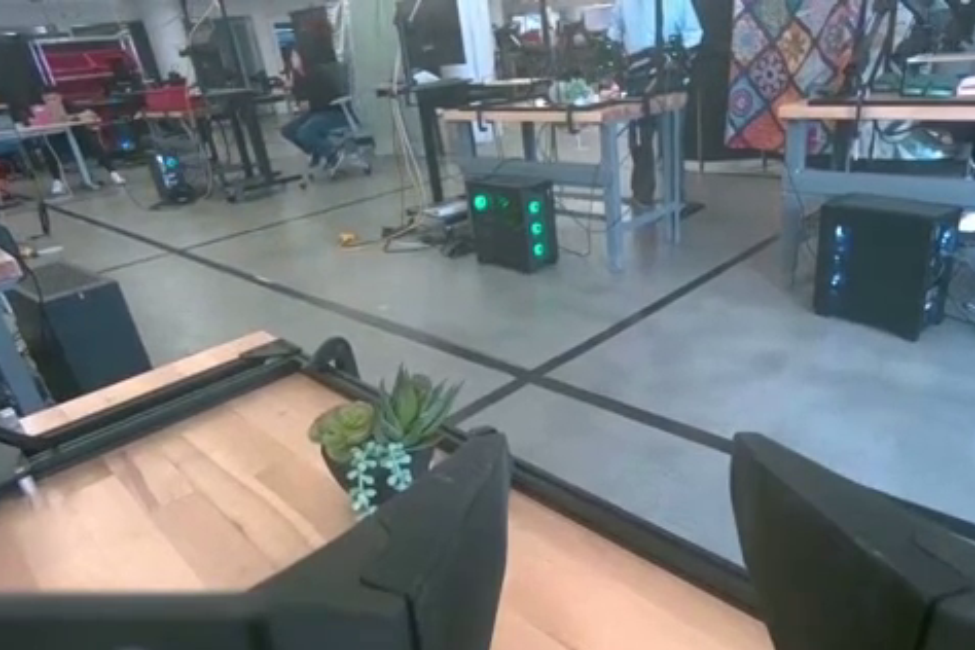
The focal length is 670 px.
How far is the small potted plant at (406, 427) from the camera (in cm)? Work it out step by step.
Actual size ≈ 12.2 cm
Opposite edges: (331, 472), (453, 400)
Apparent size = √((453 − 331)² + (472 − 400)²) = 142 px
Distance from the camera = focal length × actual size / apparent size = 670 × 12.2 / 142 = 57.6 cm
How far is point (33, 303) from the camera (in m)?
2.34
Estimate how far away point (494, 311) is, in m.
3.29
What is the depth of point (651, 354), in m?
2.72
